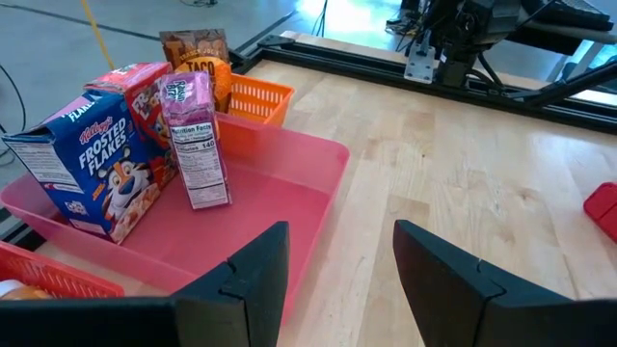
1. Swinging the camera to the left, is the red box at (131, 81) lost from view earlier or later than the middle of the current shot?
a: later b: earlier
a: later
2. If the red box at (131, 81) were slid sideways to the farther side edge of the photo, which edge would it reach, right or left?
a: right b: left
a: right
